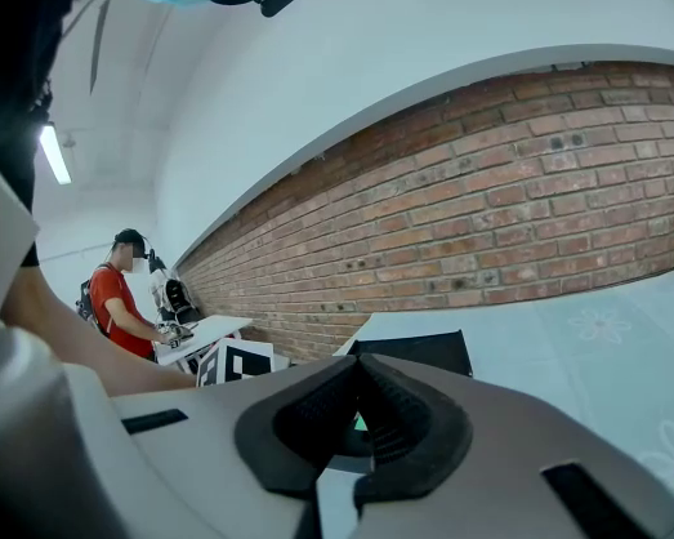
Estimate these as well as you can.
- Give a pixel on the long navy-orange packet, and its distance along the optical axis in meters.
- This photo doesn't show any long navy-orange packet.
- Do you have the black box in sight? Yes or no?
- Yes.
